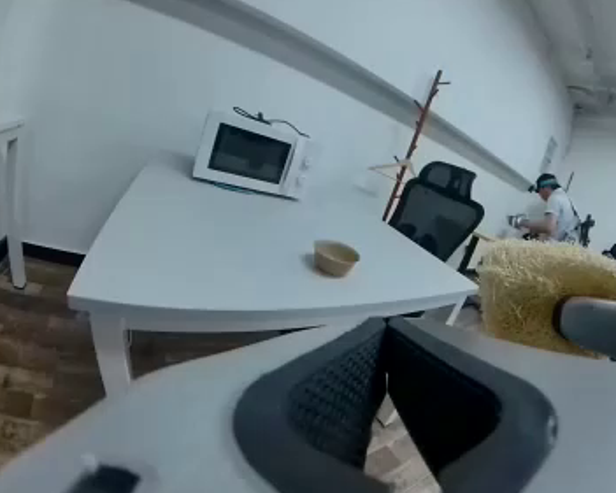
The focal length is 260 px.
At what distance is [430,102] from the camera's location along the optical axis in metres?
1.37

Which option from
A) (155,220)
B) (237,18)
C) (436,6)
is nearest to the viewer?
(155,220)

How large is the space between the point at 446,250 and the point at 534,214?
335.3 cm

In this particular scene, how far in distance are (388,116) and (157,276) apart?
5.307 feet

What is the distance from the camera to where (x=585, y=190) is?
8.142 feet

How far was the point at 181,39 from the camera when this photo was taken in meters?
0.97

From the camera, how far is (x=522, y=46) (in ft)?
4.86

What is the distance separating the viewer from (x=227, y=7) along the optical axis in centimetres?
95.1

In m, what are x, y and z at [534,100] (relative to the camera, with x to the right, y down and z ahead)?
(2.383, -1.514, 1.875)

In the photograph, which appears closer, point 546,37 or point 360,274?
point 360,274

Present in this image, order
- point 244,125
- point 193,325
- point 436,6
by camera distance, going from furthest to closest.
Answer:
point 436,6 > point 244,125 > point 193,325

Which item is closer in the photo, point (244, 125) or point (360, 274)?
point (360, 274)

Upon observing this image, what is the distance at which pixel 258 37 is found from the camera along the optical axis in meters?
1.08

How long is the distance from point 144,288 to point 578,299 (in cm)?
49.3

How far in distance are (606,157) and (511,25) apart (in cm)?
278.9

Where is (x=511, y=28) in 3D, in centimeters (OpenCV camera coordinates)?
(169.4, -188.1, 135.5)

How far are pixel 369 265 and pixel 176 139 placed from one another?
1.08 metres

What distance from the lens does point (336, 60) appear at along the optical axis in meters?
1.24

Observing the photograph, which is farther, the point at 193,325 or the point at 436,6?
the point at 436,6

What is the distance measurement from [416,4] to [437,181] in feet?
3.73

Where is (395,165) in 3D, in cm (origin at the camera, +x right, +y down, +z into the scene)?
(53.8, -50.1, 154.0)

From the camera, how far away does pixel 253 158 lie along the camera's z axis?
3.049 ft

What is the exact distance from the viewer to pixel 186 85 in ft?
3.58
